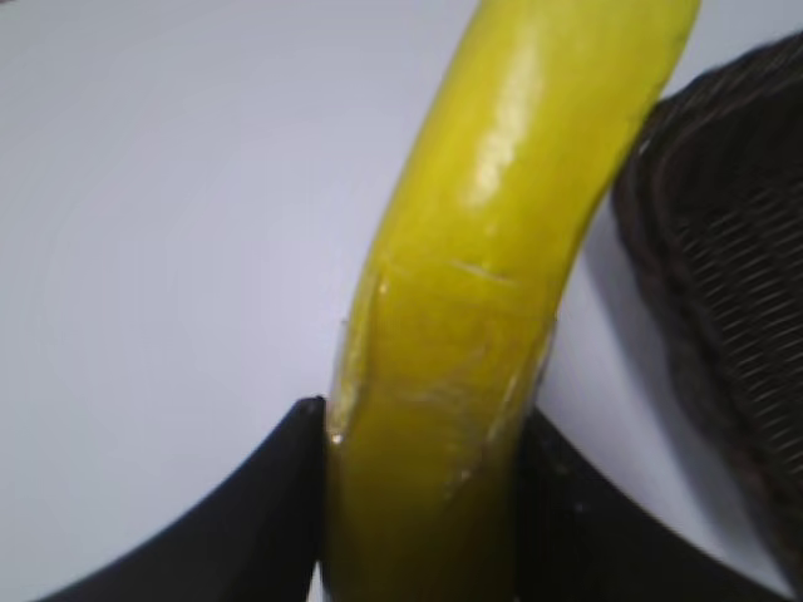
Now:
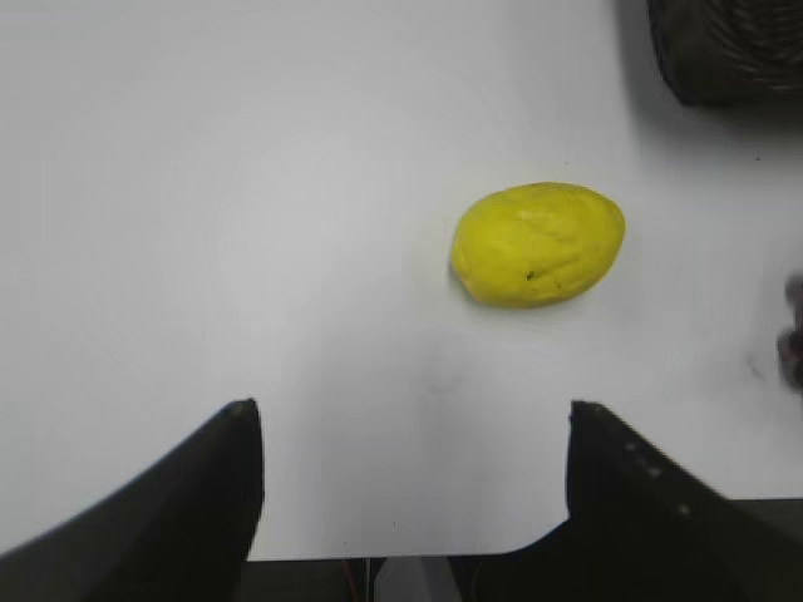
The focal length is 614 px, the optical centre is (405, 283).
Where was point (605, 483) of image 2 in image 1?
on the gripper
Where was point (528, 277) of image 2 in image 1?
out of view
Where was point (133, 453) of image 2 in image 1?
out of view
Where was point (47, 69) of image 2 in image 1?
out of view
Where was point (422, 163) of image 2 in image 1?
out of view
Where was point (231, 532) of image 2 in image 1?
on the gripper
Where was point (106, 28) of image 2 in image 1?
out of view
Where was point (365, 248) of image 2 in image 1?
out of view
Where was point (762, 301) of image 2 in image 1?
out of view
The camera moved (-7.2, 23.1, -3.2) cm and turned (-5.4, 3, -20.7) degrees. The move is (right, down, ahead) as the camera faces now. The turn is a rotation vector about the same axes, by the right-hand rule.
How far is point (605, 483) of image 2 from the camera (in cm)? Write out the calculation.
In image 1: it moves with the camera, so can't triangulate
Depth ≈ 10.0 cm
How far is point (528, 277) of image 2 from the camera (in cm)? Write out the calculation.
In image 1: out of view, so can't triangulate
Depth ≈ 27.4 cm
